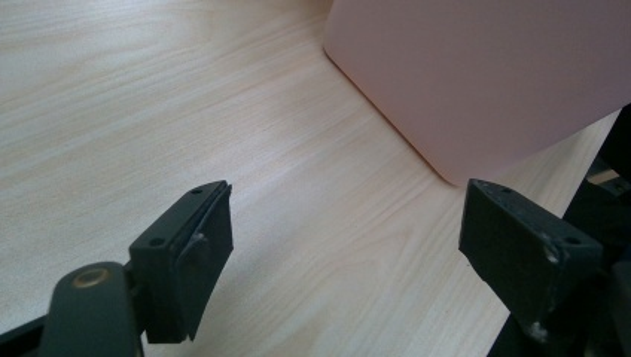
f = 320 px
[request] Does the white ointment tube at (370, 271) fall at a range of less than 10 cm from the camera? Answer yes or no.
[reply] I don't see the white ointment tube anywhere in the frame.
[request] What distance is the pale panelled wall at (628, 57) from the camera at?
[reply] I can't find the pale panelled wall in this picture.
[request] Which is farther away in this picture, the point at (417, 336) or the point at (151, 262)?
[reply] the point at (417, 336)
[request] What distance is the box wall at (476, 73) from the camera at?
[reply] 15.9 cm
